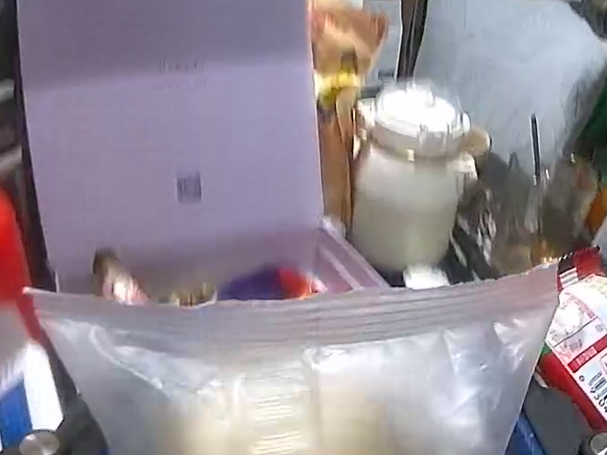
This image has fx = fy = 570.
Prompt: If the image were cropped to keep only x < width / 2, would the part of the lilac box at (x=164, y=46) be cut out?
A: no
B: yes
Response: A

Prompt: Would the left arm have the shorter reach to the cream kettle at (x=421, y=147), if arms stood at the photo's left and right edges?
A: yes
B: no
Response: B

